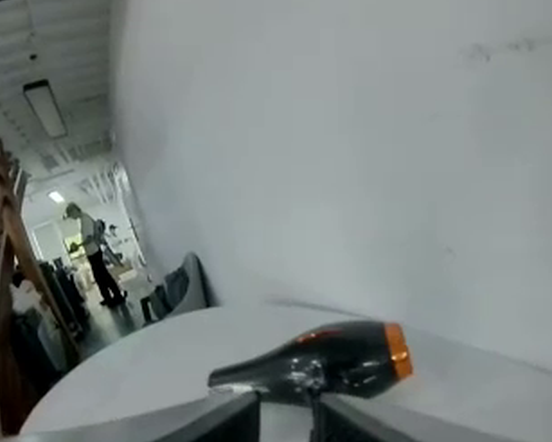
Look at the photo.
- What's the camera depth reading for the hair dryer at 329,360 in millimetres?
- Estimated at 227 mm.
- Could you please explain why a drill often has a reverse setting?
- A reverse setting lets the drill turn the other way, so it can remove screws or back out a stuck bit.
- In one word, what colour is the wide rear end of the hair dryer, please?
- Orange
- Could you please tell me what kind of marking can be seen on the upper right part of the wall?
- Faint dark smudges
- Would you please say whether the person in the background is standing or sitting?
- The person in the background is standing.
